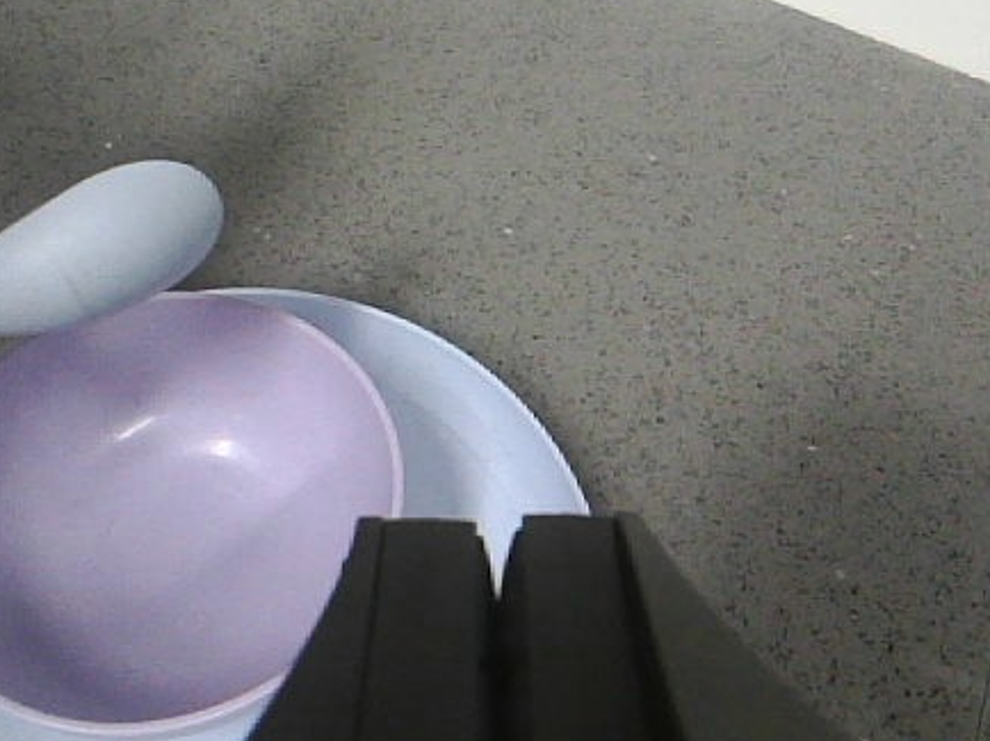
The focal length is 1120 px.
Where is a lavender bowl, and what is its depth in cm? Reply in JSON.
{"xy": [128, 507], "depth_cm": 35.7}
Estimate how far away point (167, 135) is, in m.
0.48
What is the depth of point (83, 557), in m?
0.34
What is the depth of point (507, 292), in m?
0.45
